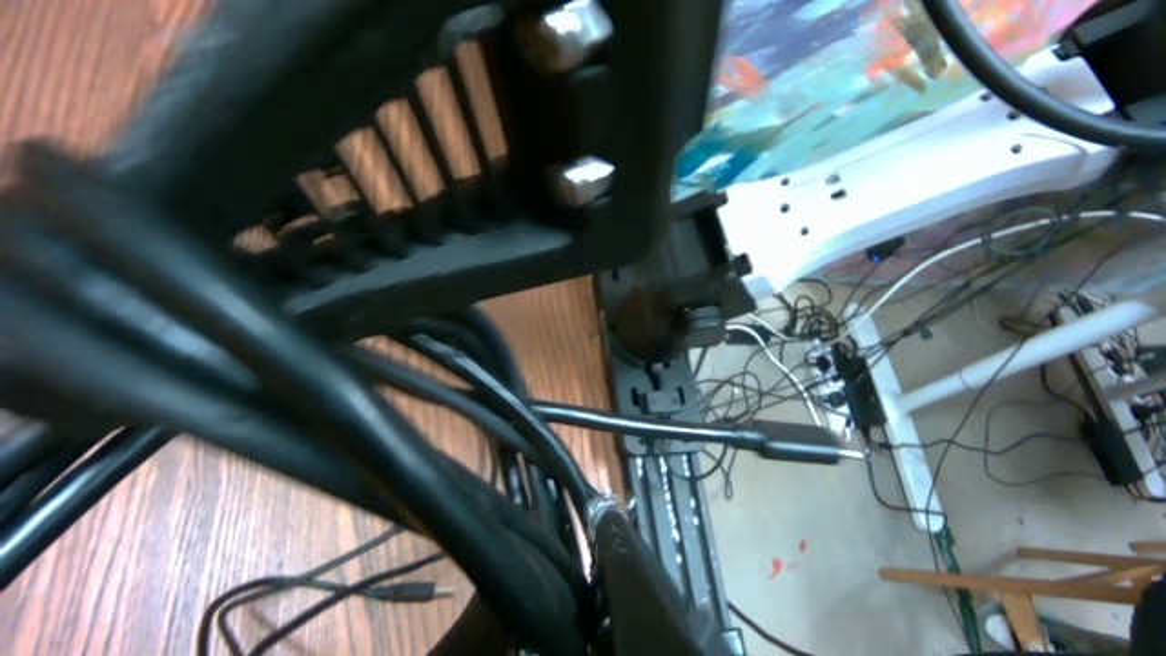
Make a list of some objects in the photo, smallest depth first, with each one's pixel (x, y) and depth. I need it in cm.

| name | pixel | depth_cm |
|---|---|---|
| black cable | [92, 370] | 5.3 |
| black cable | [219, 609] | 35.1 |
| colorful painting | [797, 84] | 103.0 |
| wooden stool | [1117, 578] | 107.2 |

